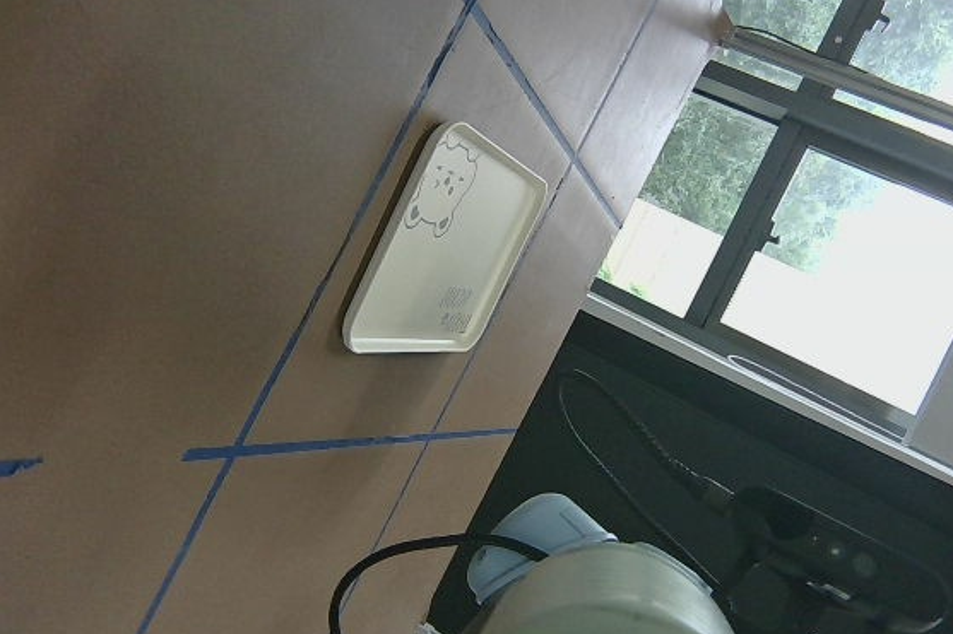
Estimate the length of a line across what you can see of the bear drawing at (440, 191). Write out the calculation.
Physical size ≈ 7.8 cm
Edge pixels: (426, 222), (463, 145)
Size in the image = √((463 − 426)² + (222 − 145)²) = 85 px
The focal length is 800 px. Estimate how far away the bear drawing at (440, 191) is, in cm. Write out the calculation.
Distance from the camera = focal length × physical size ÷ size in the image = 800 × 7.8 ÷ 85 = 73.4 cm
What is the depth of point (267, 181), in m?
0.507
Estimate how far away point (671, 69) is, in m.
1.232
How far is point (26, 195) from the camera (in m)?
0.362
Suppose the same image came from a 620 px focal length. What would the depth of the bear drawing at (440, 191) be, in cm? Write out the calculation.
Distance from the camera = focal length × physical size ÷ size in the image = 620 × 7.8 ÷ 85 = 56.9 cm
